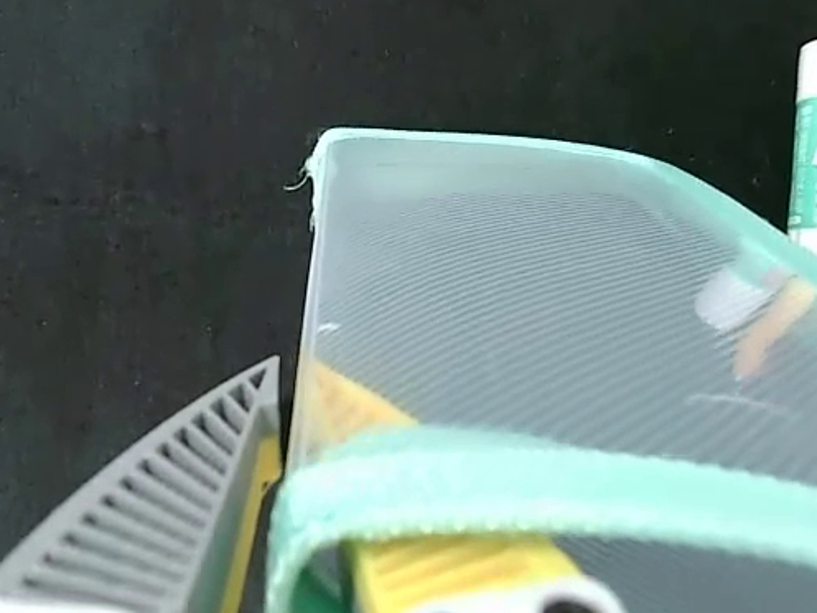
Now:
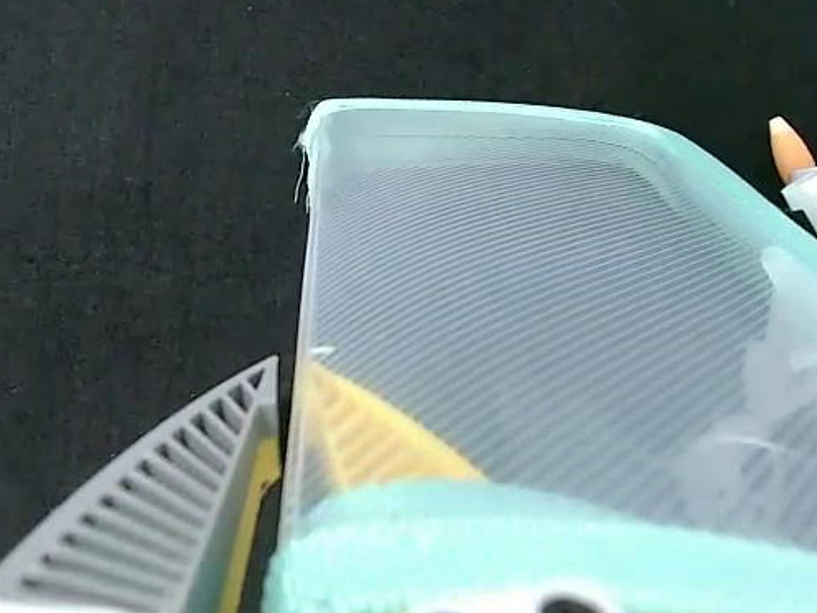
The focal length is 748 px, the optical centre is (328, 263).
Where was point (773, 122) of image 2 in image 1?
moved
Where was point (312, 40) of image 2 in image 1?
out of view
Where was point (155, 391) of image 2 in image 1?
[174, 324]
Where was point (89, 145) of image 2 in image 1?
[107, 93]
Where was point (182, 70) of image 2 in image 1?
[193, 18]
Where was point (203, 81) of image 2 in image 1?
[214, 29]
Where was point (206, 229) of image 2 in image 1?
[219, 173]
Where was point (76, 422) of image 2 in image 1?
[102, 352]
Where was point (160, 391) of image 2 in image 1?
[179, 324]
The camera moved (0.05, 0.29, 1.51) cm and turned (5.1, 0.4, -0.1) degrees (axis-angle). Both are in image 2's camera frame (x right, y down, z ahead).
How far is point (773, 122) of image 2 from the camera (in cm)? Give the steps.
Match in image 1: it moved, so can't triangulate
Depth by eye ~ 22.8 cm
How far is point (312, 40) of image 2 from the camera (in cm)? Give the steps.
Match in image 1: out of view, so can't triangulate
Depth by eye ~ 23.1 cm
